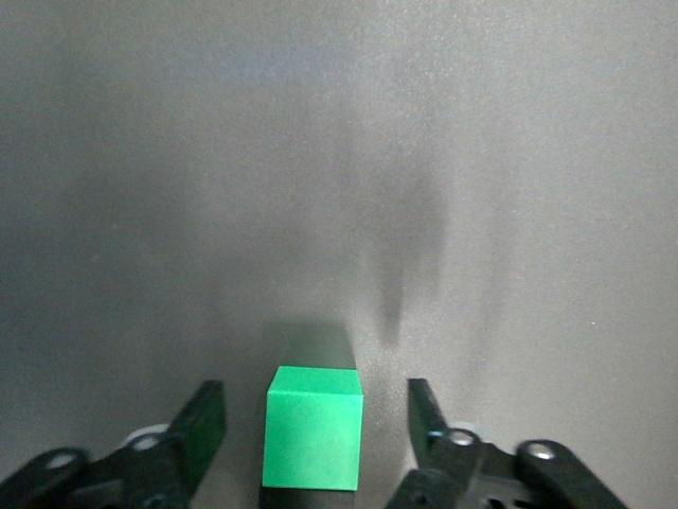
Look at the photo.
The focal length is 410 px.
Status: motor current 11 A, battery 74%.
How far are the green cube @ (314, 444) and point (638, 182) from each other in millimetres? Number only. 166
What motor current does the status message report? 11 A
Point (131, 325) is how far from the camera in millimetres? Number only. 176
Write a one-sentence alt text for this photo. A green block sits between two black gripper fingers on a plain grey surface.
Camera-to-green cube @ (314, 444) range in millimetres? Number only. 128
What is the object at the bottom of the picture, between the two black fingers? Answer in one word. Cube
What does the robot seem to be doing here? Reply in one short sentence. It seems to be lining up its gripper to pick up a green block.
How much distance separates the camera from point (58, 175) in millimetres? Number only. 162
